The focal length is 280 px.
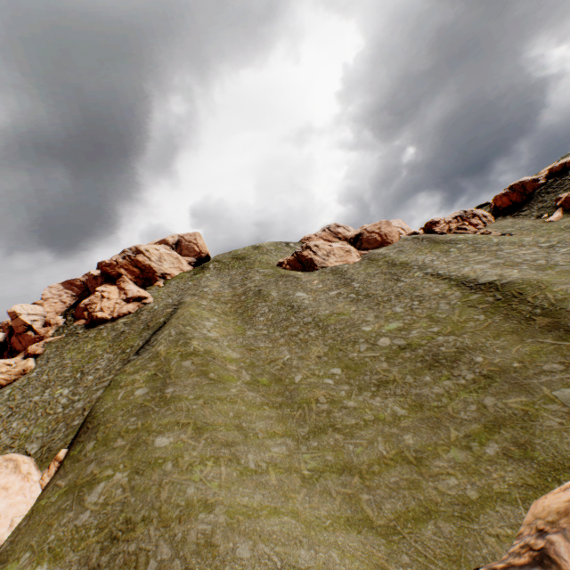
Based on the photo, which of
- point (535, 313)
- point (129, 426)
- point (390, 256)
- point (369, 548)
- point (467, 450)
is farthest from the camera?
point (390, 256)

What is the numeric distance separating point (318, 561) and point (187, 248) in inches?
2858

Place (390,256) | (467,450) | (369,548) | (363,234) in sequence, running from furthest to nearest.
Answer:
(363,234)
(390,256)
(467,450)
(369,548)

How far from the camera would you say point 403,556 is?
461 inches

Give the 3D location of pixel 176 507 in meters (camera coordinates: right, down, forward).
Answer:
(-5.21, 10.69, 13.71)

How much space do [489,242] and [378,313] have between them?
22366 mm

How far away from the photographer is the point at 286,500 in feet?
47.0

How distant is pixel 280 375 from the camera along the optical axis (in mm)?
26594

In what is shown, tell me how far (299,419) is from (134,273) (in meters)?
57.1

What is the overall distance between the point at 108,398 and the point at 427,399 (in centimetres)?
2584

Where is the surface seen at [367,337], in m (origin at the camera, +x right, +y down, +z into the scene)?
(8.36, 5.29, 28.92)

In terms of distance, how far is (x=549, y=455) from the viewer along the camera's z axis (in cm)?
1371

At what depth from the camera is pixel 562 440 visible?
46.1 ft

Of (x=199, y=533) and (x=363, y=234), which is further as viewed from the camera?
(x=363, y=234)

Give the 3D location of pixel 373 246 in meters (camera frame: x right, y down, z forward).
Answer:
(17.66, -7.72, 56.78)

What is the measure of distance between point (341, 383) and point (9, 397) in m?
45.5

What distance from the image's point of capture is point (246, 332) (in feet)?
118

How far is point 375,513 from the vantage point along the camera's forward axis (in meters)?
13.6

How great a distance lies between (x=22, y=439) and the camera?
1249 inches

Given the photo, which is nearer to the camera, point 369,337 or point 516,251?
point 369,337

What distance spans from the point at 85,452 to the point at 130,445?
424cm

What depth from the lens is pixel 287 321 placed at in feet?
120
